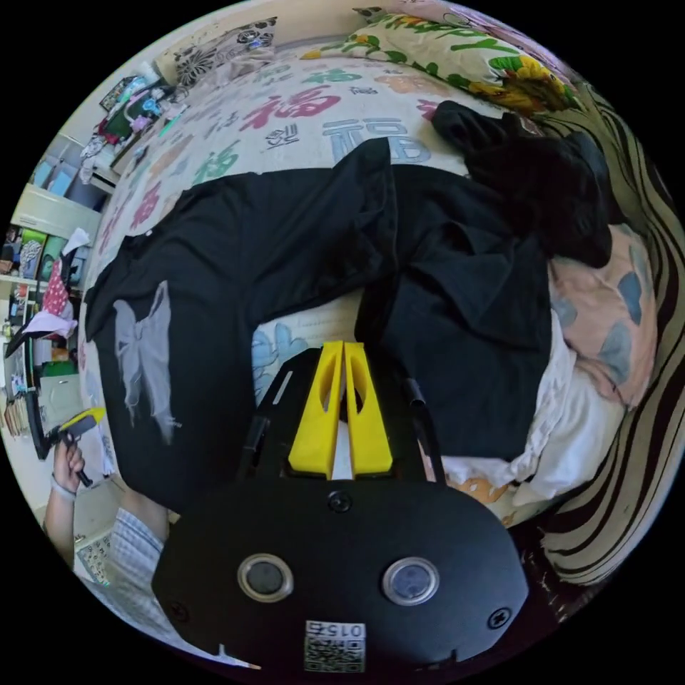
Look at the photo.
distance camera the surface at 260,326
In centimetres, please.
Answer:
About 24.5cm
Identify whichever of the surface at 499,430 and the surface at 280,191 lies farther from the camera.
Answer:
The surface at 280,191
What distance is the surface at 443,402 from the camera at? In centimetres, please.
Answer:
About 18.2cm
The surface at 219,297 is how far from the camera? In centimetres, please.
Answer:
About 24.7cm
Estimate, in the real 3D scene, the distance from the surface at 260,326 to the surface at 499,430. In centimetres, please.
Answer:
About 30.7cm
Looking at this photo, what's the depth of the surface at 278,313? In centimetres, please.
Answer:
About 23.9cm
